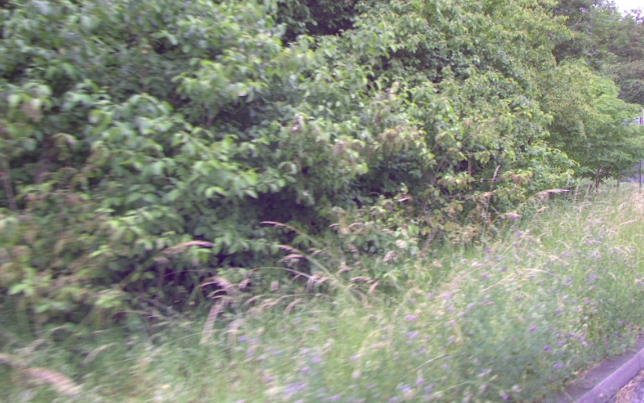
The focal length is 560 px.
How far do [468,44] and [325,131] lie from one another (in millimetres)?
3737

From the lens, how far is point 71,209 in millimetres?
3442

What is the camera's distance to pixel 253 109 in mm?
4703

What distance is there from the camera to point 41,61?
3862 mm

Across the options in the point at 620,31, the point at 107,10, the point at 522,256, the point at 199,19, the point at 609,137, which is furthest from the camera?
the point at 620,31

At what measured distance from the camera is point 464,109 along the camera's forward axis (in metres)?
6.42

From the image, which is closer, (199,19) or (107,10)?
(107,10)

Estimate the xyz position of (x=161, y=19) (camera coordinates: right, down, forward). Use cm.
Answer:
(-124, -135, 420)

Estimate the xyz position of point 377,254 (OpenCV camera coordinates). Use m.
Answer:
(0.73, 0.67, 7.55)

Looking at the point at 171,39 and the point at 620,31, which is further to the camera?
the point at 620,31

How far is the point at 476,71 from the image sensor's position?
739cm

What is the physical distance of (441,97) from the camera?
20.3 ft

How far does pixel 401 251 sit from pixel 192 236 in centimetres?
335

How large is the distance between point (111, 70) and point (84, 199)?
1209 millimetres

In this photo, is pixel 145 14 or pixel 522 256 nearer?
pixel 145 14

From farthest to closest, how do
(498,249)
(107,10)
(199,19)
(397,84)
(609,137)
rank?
(609,137) > (498,249) > (397,84) > (199,19) > (107,10)

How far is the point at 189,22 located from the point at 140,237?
1.62 m

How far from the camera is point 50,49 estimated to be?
3686mm

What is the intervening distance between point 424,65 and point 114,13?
476 centimetres

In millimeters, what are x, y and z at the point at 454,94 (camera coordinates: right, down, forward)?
(1527, -1190, 6450)

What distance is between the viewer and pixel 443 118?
5774 mm

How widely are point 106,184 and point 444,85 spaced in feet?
14.5

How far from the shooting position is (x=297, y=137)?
4191 millimetres
